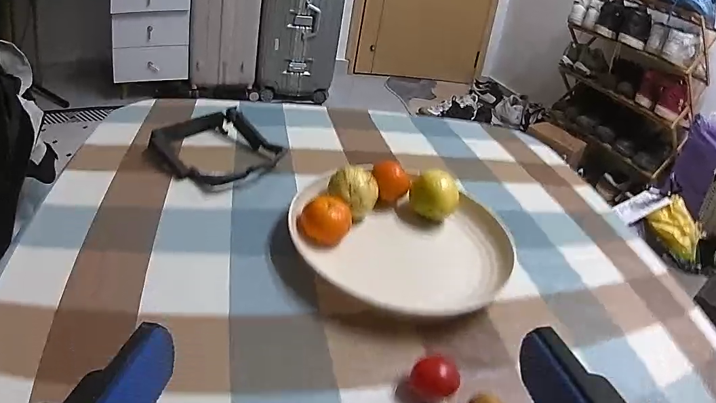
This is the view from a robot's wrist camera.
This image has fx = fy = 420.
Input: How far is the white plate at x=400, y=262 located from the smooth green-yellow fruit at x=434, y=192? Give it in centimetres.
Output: My estimate is 7.8 cm.
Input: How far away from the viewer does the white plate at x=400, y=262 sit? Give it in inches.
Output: It's roughly 14.0 in from the lens.
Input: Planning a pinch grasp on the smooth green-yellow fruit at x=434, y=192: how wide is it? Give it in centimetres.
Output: My estimate is 4.9 cm.
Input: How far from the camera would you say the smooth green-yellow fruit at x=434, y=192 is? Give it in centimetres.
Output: 38.8 cm, roughly.
